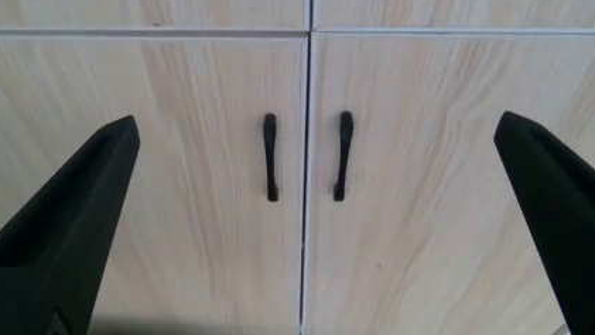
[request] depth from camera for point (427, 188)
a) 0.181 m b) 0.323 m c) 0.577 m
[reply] c)
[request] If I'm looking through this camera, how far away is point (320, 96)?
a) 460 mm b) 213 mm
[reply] a)
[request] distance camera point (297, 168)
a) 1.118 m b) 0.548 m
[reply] b)
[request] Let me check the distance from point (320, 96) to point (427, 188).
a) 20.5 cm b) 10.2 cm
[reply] a)
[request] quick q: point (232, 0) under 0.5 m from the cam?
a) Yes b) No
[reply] a)
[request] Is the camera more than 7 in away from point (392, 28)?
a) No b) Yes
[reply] b)
